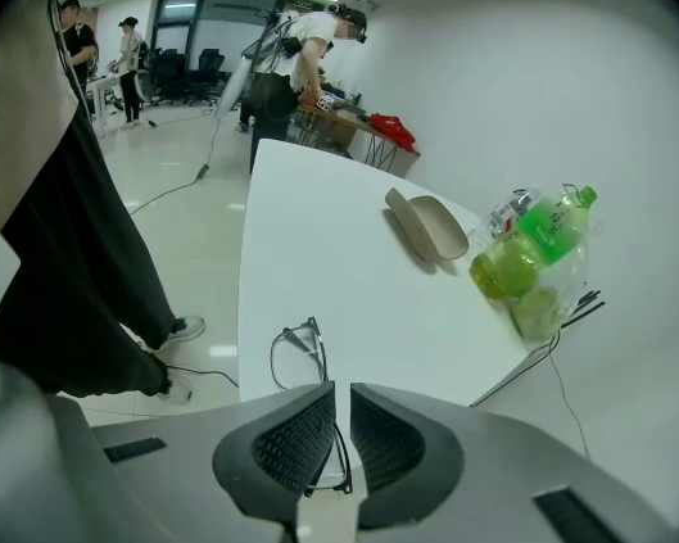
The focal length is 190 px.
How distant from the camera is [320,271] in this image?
226 millimetres

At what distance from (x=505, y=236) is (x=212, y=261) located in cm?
125.7

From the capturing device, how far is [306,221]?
272mm

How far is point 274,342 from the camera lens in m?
0.156

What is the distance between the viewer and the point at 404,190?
1.751 ft

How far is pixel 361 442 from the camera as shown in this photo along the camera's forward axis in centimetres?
8.0

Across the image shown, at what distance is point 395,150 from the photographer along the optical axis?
5.729ft

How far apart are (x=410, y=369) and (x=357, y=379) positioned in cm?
6.8

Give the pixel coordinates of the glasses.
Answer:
[303, 354]

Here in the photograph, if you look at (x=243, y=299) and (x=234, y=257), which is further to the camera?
(x=234, y=257)

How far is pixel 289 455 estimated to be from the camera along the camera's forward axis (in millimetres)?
58

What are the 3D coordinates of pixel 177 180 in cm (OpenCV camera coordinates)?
(-129.1, -76.3, 124.7)

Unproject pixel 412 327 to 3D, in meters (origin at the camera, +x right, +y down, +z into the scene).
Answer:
(0.092, 0.070, 0.230)

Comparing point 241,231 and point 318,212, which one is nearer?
point 318,212

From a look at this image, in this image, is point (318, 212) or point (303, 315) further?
point (318, 212)

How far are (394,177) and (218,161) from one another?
5.986 ft

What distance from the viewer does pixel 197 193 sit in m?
1.244

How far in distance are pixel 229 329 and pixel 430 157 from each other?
1809 millimetres
